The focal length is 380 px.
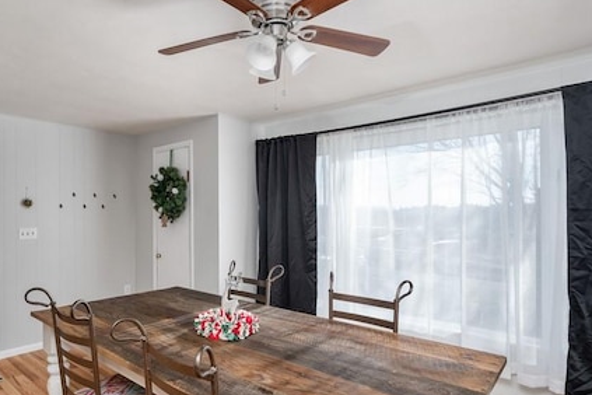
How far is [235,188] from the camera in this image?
3.90 meters

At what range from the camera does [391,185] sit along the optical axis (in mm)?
3373

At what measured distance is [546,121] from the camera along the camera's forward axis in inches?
111

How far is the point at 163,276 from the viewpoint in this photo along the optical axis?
4.18 metres

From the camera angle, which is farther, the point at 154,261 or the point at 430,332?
the point at 154,261

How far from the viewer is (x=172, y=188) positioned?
12.8 feet

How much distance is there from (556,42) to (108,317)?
306cm

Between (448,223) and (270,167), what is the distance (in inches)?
67.6

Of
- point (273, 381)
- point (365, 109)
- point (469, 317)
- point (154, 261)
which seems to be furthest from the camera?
point (154, 261)

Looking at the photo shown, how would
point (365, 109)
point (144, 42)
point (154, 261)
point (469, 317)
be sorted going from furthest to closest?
point (154, 261)
point (365, 109)
point (469, 317)
point (144, 42)

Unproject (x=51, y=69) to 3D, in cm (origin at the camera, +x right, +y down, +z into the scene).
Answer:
(-165, -86, 237)

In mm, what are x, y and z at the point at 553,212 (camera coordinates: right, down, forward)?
(1638, 103, 2779)

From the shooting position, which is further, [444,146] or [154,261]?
[154,261]

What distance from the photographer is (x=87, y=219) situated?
13.3ft

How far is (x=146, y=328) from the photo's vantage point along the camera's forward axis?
1.93 metres

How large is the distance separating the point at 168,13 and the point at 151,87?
3.74ft

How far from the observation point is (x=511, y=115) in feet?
9.60

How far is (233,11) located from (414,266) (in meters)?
2.36

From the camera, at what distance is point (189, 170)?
395 cm

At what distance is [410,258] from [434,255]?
0.18 metres

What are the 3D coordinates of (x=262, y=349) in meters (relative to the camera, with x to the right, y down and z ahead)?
(-0.16, 0.69, 1.70)

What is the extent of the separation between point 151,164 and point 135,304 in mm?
2350

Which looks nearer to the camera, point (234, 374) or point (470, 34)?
point (234, 374)
